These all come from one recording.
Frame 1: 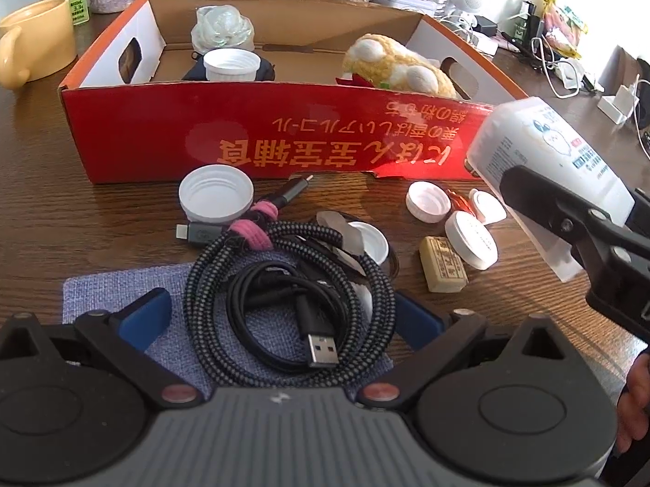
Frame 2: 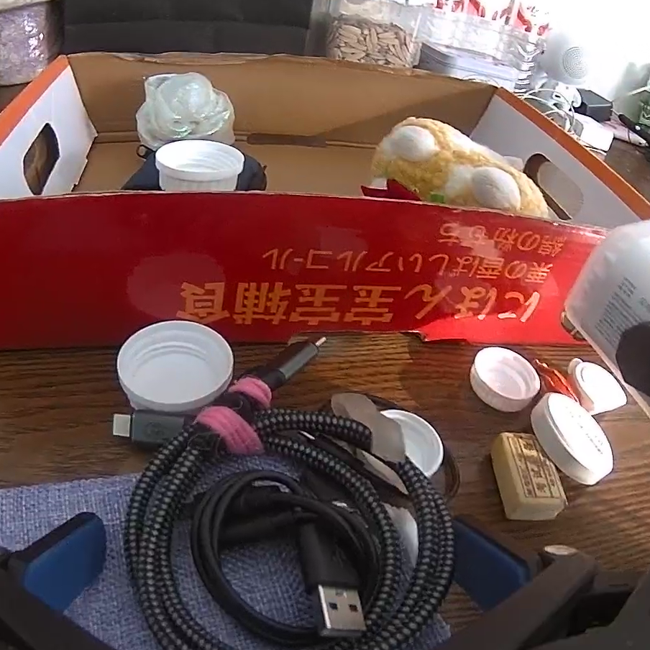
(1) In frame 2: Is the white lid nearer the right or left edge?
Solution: Left
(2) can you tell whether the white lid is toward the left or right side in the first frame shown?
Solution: Left
